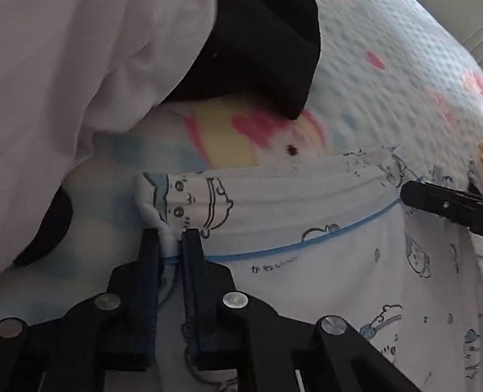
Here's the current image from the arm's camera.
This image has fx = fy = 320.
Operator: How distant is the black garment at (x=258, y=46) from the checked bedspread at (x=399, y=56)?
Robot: 47.8 centimeters
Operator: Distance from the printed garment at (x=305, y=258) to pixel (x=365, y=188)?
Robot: 8.5 centimeters
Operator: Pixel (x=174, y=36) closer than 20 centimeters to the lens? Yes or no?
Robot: yes
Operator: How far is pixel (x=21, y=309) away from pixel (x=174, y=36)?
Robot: 10.7 centimeters
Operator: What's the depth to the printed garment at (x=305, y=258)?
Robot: 15.1 centimeters
